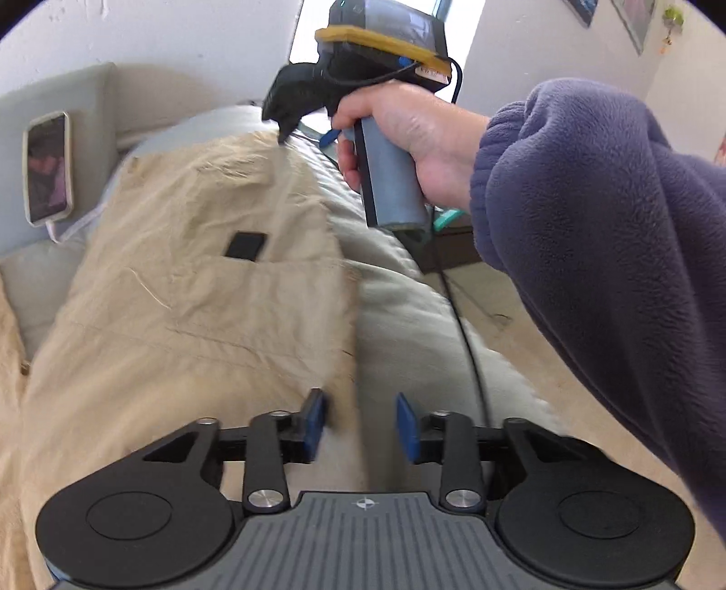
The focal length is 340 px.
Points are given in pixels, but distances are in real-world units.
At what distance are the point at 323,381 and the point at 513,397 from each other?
0.120 metres

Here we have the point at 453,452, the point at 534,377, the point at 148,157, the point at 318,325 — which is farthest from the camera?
the point at 534,377

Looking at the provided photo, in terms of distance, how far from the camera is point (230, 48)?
45.6 centimetres

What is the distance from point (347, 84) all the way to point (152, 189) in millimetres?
243

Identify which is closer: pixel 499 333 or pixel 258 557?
pixel 258 557

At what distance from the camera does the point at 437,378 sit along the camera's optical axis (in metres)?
0.189

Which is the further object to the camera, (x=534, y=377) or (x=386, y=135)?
(x=534, y=377)

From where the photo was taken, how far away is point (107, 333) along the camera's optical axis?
0.610ft

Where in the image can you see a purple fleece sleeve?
[604,218]

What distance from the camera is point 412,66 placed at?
170 millimetres

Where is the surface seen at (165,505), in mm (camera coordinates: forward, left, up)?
(51, 40, -37)

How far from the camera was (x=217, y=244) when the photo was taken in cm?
22.8

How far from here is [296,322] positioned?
18.7 cm

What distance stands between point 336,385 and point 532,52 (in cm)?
138.2

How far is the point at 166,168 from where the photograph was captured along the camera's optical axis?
0.309 metres

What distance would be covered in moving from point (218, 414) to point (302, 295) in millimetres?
85

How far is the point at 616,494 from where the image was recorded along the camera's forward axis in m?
0.050

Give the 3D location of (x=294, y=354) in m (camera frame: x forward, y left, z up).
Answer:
(0.175, 0.039, -0.019)
